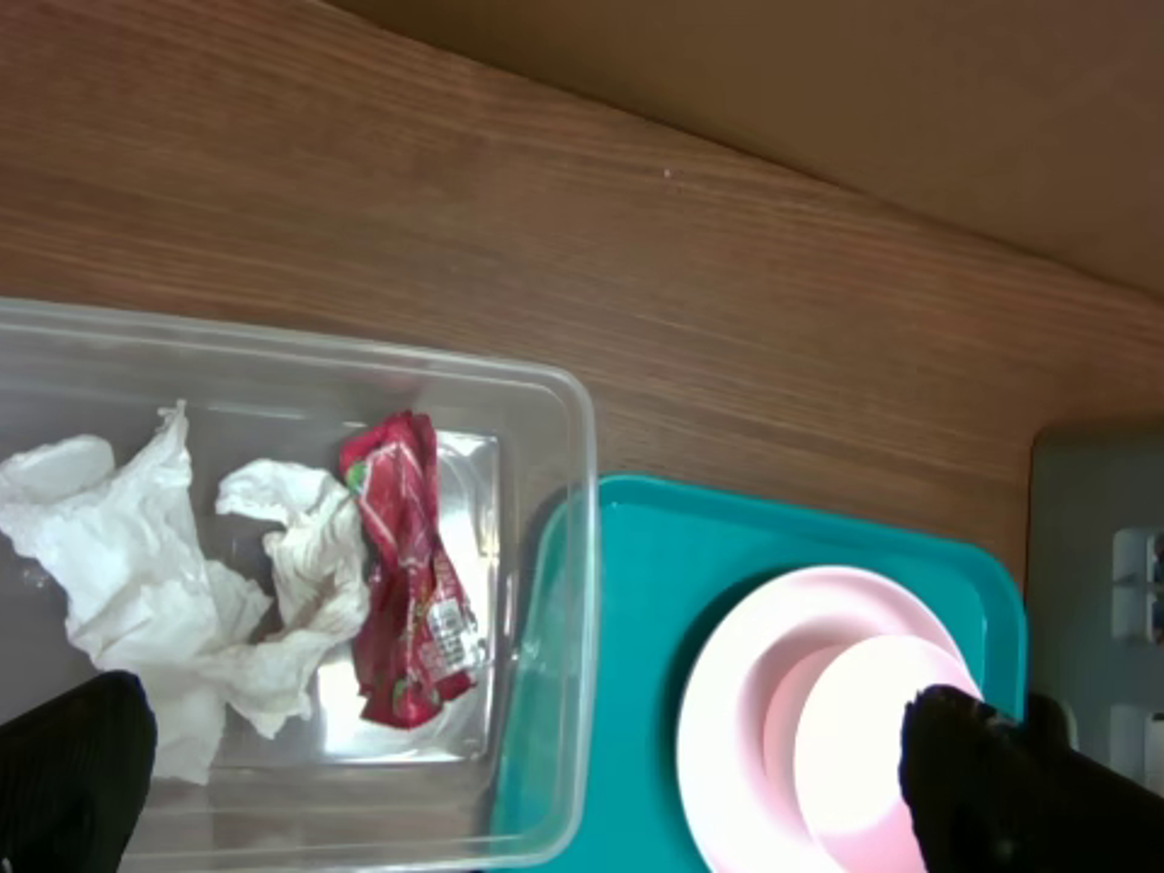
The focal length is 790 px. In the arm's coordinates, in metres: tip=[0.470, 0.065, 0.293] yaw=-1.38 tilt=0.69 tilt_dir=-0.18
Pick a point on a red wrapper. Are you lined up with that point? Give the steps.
Red wrapper: at (418, 641)
Going straight down, the gripper lands at: (360, 616)
Gap right in the picture ≈ 0.025 m
Gap up in the picture ≈ -0.011 m
Picture right, in the arm's axes = (cos(yaw), sin(yaw)) = (cos(-1.38), sin(-1.38)) = (0.190, -0.982)
Picture up, in the arm's axes = (-sin(yaw), cos(yaw)) = (0.982, 0.190)
Move = gap right * picture right + gap up * picture up = 0.025 * (0.190, -0.982) + (-0.011) * (0.982, 0.190) = (-0.006, -0.027) m
Goal = tip + move = (0.470, 0.065) + (-0.006, -0.027) = (0.464, 0.038) m
Distance to move = sqrt((-0.006)^2 + (-0.027)^2) = 0.028 m
Lined up (within 0.02 m)? 0.028 >= 0.02, so no
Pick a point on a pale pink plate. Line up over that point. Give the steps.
Pale pink plate: at (823, 607)
Going straight down, the gripper lands at: (360, 616)
Gap right in the picture ≈ 0.249 m
Gap up in the picture ≈ 0.002 m
Picture right, in the arm's axes = (cos(yaw), sin(yaw)) = (cos(-1.38), sin(-1.38)) = (0.190, -0.982)
Picture up, in the arm's axes = (-sin(yaw), cos(yaw)) = (0.982, 0.190)
Move = gap right * picture right + gap up * picture up = 0.249 * (0.190, -0.982) + 0.002 * (0.982, 0.190) = (0.049, -0.244) m
Goal = tip + move = (0.470, 0.065) + (0.049, -0.244) = (0.519, -0.179) m
Distance to move = sqrt(0.049^2 + (-0.244)^2) = 0.249 m
Lined up before the move (within 0.02 m)? 0.249 >= 0.02, so no
